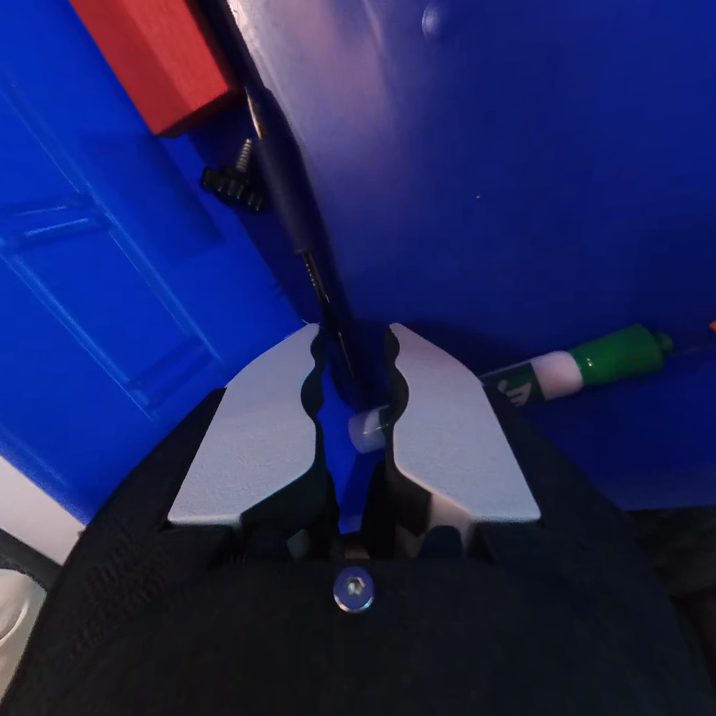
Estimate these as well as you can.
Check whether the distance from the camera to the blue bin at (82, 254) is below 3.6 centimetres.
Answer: no
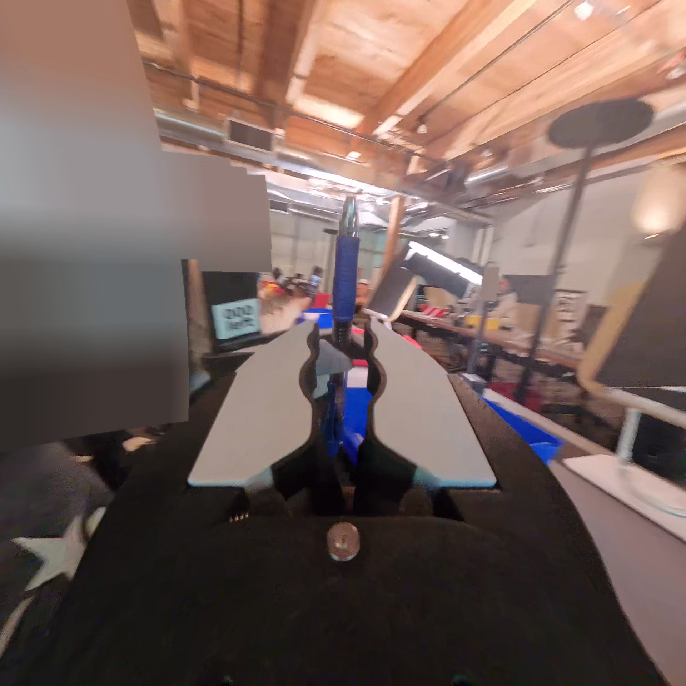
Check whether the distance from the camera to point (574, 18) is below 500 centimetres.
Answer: yes
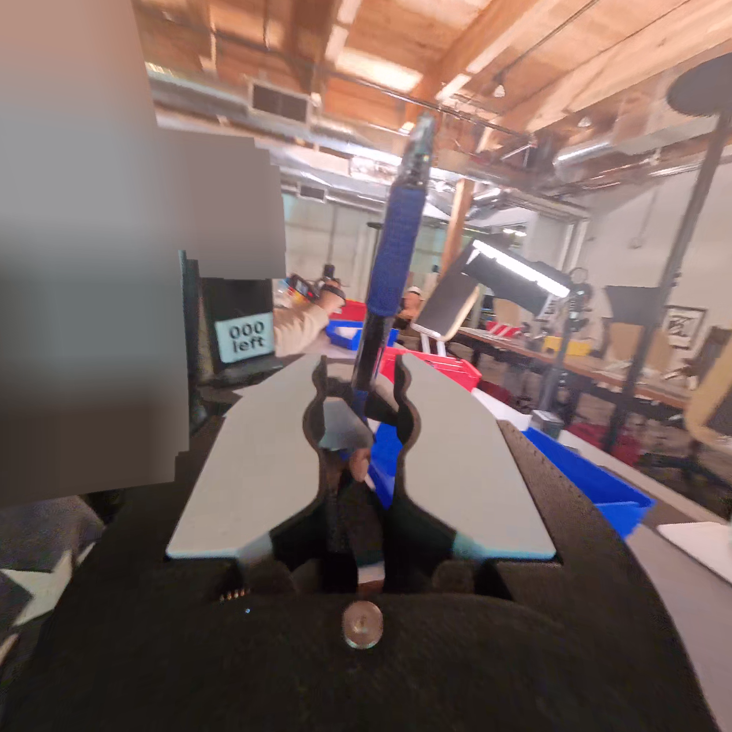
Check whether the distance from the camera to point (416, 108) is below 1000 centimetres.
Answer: yes
